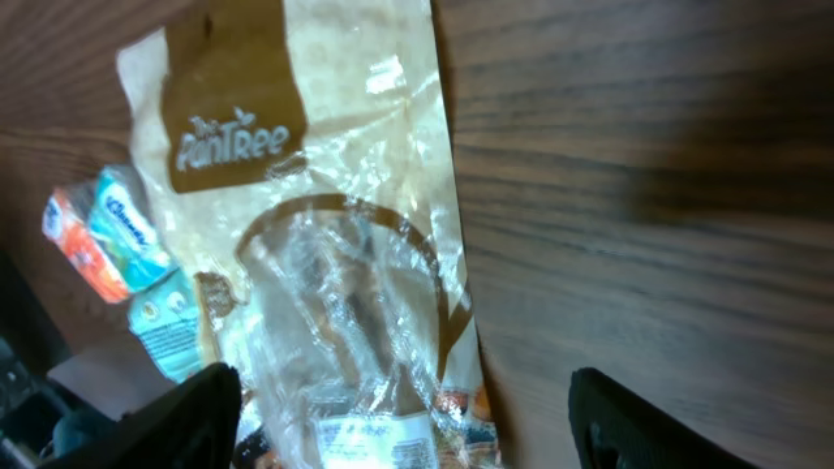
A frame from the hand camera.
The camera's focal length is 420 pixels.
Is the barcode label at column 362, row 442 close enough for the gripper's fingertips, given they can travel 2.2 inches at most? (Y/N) N
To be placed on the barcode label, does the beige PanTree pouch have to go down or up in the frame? down
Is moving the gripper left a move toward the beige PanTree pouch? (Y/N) Y
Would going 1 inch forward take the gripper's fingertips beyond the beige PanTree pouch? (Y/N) N
